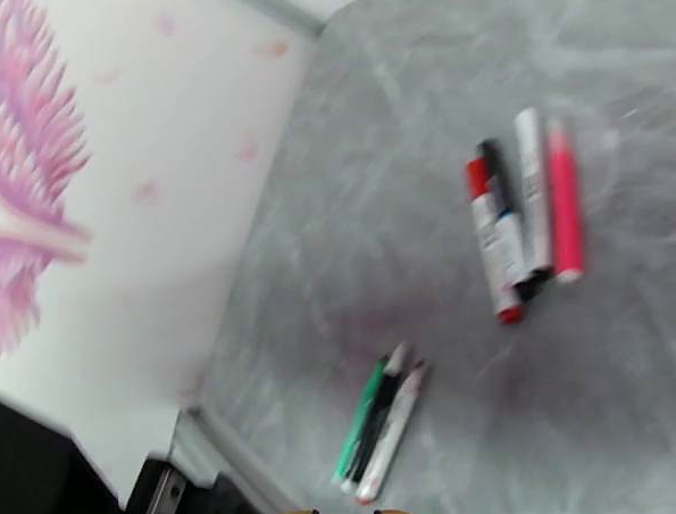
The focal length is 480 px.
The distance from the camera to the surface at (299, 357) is 0.529 metres.
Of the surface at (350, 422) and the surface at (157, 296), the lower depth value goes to the surface at (350, 422).
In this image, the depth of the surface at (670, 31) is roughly 0.270 metres.
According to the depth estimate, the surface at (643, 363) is 0.239 metres from the camera.
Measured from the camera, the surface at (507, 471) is 0.289 metres away.
